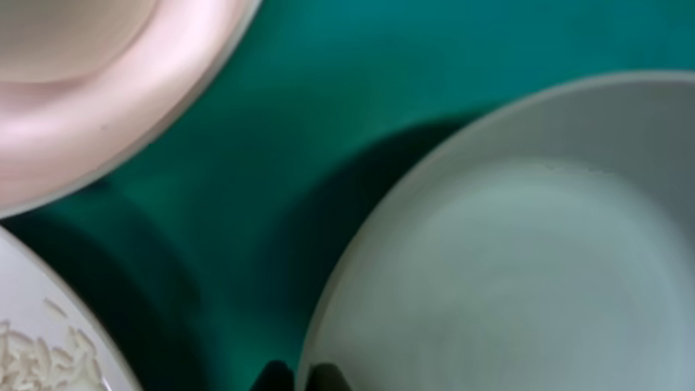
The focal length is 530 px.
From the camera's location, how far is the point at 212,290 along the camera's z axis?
126 millimetres

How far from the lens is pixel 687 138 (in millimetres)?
112

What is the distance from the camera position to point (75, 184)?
77 millimetres

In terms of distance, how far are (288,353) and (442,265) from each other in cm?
4.3

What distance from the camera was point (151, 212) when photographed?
12.4cm

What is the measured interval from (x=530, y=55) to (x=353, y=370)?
0.288 ft

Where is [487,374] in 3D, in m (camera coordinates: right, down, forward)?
(0.033, 0.043, 0.129)

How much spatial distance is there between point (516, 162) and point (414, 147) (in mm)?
24

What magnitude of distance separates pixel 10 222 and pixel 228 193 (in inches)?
2.09

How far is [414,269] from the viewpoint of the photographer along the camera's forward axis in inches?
4.82

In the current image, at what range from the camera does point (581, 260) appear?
13.0 centimetres

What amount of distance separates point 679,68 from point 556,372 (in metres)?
0.082

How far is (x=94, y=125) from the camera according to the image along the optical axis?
0.115 metres

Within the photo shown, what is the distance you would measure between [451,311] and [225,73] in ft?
0.257

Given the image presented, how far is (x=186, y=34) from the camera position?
0.120m

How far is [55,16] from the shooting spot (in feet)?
0.260

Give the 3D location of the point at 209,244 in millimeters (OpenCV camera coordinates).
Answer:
(-34, 12, 126)

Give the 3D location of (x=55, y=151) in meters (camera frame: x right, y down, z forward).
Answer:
(-0.063, -0.010, 0.108)
